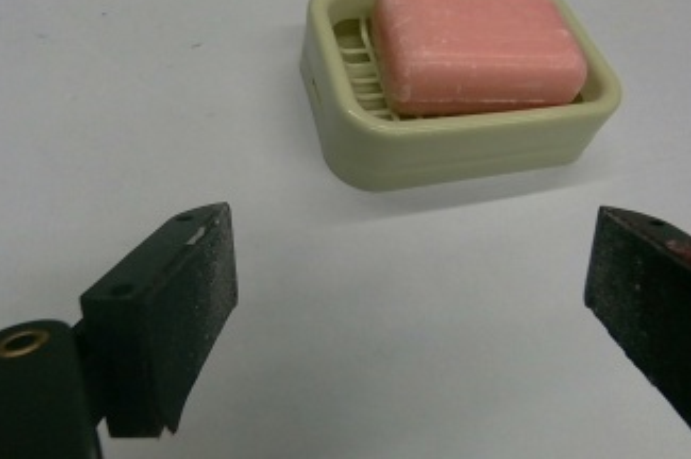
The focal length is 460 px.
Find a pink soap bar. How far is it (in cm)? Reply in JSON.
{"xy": [477, 45], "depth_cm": 16.7}
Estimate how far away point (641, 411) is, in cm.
15.5
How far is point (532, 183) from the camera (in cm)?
19.7
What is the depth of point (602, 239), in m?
0.091
